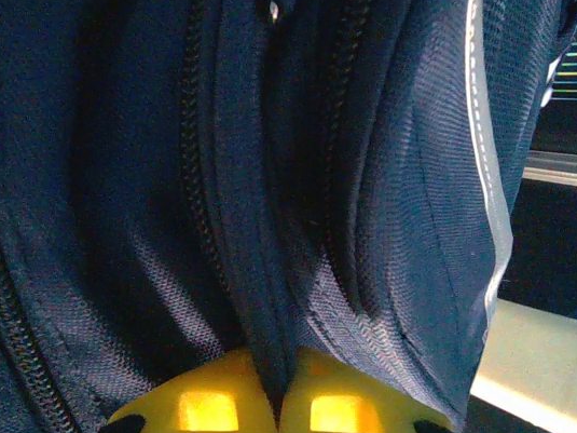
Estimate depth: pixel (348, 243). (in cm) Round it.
About 9 cm.

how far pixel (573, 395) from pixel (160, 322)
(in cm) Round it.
About 52 cm.

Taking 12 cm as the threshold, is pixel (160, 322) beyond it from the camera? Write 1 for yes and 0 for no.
0

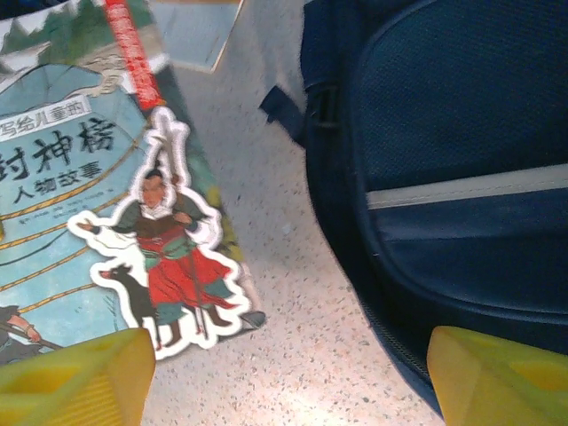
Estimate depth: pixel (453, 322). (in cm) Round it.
About 16 cm.

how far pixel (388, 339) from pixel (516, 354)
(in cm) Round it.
About 11 cm.

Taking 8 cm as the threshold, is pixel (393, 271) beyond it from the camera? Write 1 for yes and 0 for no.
1

